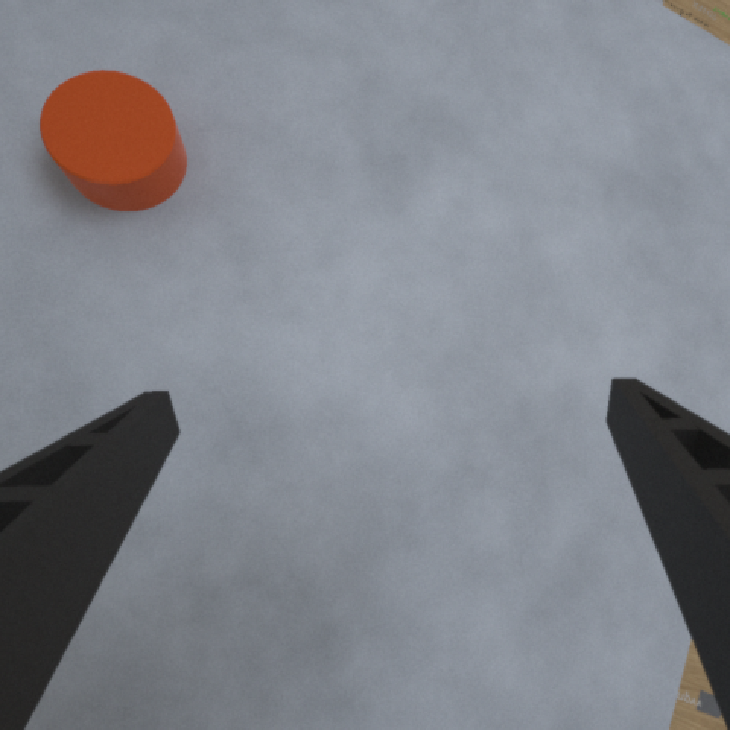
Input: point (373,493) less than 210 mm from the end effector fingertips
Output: Yes.
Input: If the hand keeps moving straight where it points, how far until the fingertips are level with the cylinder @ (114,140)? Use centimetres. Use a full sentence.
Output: Along the tool axis, the cylinder @ (114,140) sits beyond the tool tip by 10.8 cm.
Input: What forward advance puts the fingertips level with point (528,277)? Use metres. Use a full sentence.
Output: Point (528,277) lies ahead of the gripper tips, along the gripper axis, by 0.136 m.
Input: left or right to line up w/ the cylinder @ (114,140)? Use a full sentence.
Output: To reach the cylinder @ (114,140), the hand has to go left.
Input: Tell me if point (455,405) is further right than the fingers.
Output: Yes.
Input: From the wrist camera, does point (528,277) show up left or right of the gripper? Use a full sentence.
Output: To reach point (528,277), the hand has to go right.
